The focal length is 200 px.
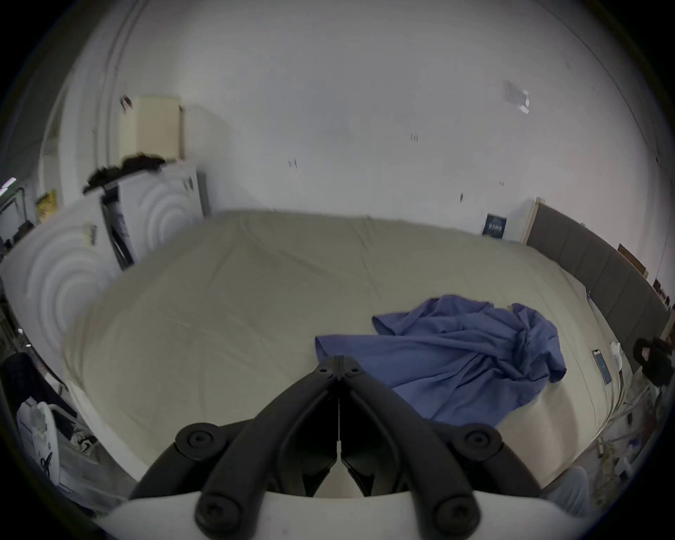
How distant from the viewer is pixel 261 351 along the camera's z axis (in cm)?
31.5

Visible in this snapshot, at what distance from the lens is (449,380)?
0.864 feet

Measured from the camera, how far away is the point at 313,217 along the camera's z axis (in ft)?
3.082

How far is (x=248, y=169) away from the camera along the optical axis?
1.009 meters

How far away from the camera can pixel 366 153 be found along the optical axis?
3.026 feet

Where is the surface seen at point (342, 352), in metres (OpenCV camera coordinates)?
(0.007, 0.133, 0.308)

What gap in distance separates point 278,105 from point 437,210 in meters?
1.076

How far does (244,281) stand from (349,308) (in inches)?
10.72

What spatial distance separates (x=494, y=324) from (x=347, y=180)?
3.107 feet

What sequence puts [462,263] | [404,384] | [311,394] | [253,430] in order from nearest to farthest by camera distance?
[253,430], [311,394], [404,384], [462,263]

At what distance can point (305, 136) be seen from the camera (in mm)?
899

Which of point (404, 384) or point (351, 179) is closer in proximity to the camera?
point (404, 384)

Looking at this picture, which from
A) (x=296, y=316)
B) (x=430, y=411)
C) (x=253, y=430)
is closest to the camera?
(x=253, y=430)

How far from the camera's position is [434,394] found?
0.802ft

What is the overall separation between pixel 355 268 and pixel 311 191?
693mm

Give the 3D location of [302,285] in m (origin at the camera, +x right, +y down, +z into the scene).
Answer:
(-0.084, 0.035, 0.472)

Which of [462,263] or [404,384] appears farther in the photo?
[462,263]

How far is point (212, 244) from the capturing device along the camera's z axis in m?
0.632

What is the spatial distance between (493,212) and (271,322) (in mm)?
1352

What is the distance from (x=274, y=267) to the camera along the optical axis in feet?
1.730

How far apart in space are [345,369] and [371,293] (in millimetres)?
375

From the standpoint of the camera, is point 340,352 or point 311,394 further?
point 340,352

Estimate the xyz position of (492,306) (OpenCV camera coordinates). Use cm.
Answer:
(37.9, 8.8, 39.1)
